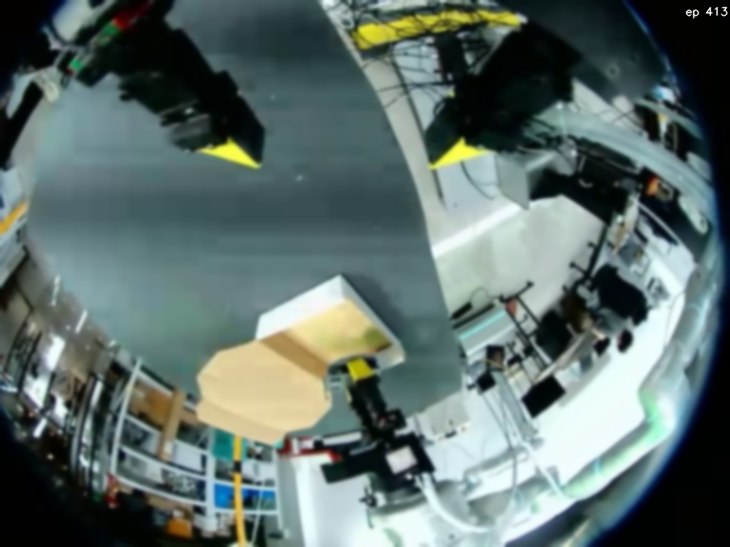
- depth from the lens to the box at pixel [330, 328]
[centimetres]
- About 35.8 centimetres from the camera.
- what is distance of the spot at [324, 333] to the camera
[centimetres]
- Close to 36.3 centimetres.
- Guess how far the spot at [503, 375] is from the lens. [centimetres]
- 142.9 centimetres or so.
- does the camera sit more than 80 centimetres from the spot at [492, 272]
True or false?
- true
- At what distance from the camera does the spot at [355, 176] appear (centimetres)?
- It's 23.6 centimetres away.
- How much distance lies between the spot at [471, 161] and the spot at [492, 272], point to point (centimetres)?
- Estimated: 91.1 centimetres.
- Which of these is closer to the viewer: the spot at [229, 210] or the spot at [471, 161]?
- Should be the spot at [229, 210].
